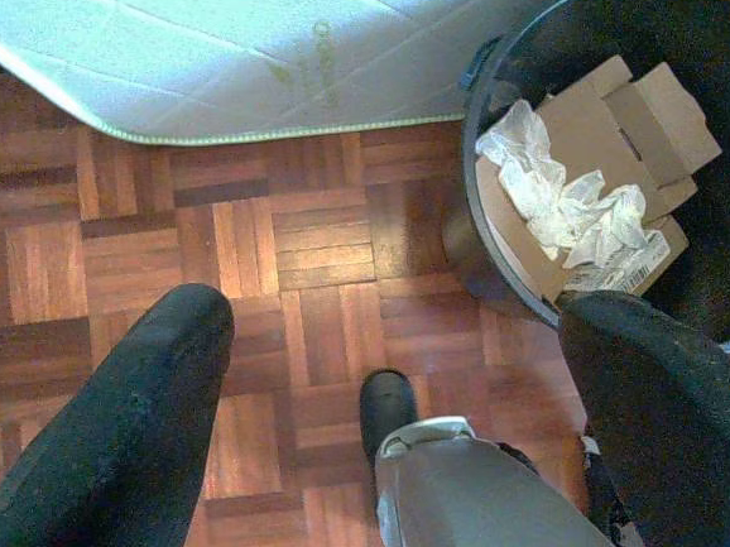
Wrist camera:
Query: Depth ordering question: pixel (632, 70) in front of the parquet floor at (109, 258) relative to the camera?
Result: Yep.
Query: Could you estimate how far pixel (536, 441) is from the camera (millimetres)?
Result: 631
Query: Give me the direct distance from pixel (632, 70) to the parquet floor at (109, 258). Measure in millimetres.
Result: 608
